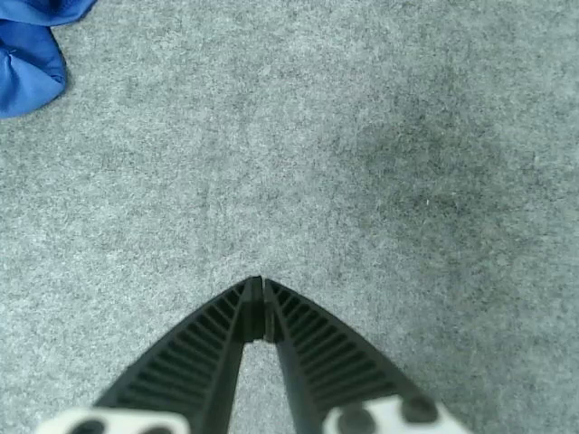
distance from camera to the spot at pixel (507, 19) in cm?
22.4 centimetres from the camera.
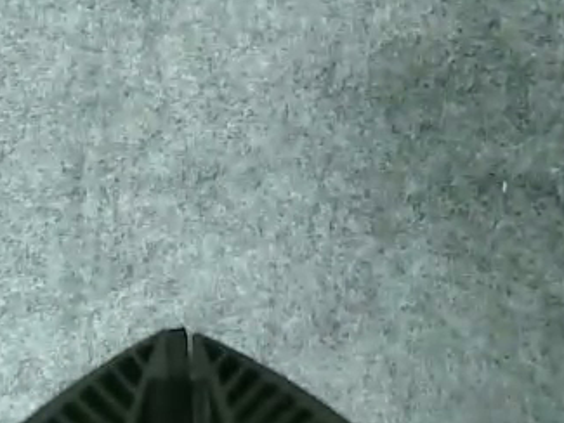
distance from camera to the spot at pixel (351, 373) in cm?
25.5 centimetres from the camera.
